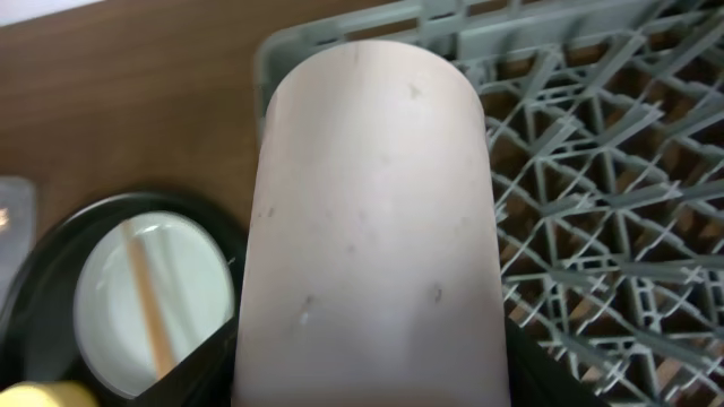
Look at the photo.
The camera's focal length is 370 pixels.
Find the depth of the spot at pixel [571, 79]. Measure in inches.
12.6
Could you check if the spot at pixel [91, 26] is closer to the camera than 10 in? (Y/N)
N.
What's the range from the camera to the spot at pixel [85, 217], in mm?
415
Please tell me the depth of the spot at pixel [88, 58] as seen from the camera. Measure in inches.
18.5
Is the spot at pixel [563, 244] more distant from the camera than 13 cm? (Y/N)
Y.
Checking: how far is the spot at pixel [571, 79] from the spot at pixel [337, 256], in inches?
13.3
